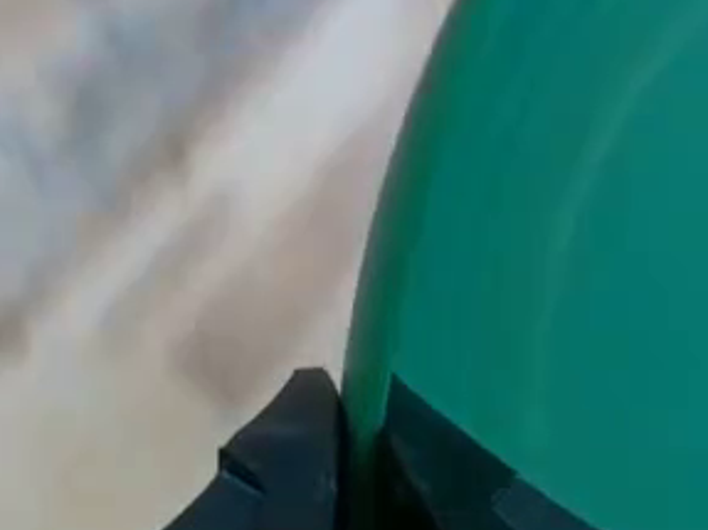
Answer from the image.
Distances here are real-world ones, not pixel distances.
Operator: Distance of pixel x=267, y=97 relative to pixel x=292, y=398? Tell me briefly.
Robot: 301mm
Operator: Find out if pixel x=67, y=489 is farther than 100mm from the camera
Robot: yes
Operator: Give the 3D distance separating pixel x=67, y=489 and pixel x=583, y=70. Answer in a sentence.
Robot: I'd say 245mm.
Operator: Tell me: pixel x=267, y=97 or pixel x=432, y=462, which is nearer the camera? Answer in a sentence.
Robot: That would be pixel x=432, y=462.
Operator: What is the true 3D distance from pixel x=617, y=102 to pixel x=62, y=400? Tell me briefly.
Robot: Around 239mm, point to point.
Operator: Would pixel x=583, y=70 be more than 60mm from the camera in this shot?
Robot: yes
